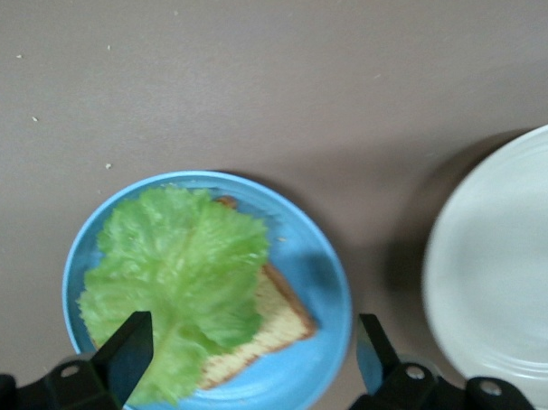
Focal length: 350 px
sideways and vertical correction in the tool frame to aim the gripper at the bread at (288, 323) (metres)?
Right by 0.017 m and down by 0.039 m
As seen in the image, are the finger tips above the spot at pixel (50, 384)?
Yes
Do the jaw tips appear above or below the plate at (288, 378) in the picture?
Above
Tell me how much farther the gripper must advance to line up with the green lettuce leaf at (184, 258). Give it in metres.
About 0.064 m
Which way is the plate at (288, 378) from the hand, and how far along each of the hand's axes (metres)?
Right by 0.017 m, down by 0.088 m and forward by 0.086 m
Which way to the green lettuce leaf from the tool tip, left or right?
Left
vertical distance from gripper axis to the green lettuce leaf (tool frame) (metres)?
Up by 0.011 m
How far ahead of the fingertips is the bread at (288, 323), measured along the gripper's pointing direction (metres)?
About 0.076 m
